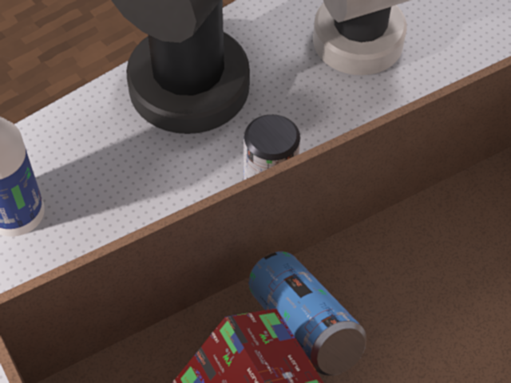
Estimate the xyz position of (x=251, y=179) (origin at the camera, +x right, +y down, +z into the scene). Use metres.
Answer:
(-0.004, -0.010, 0.847)

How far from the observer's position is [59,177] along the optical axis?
1.05 meters

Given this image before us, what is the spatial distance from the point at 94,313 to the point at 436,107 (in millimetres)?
364

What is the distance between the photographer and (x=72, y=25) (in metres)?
2.07

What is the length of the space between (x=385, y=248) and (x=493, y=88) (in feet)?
0.64

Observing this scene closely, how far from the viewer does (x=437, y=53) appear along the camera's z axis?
3.766ft

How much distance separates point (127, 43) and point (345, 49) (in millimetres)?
1018

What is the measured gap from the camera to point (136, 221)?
3.349ft

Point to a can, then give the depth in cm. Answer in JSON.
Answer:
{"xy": [308, 313], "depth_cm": 82.6}

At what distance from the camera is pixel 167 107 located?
105.7 cm

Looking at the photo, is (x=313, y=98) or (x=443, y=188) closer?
(x=443, y=188)

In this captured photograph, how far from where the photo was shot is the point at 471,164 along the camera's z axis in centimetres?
105.6

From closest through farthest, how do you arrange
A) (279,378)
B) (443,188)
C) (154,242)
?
(279,378)
(154,242)
(443,188)

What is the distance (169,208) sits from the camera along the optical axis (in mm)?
1030

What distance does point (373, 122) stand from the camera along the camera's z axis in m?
0.88

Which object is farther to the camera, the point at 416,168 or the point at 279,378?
the point at 416,168

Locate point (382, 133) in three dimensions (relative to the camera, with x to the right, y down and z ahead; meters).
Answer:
(0.116, -0.053, 0.894)

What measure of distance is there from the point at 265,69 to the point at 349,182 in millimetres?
250
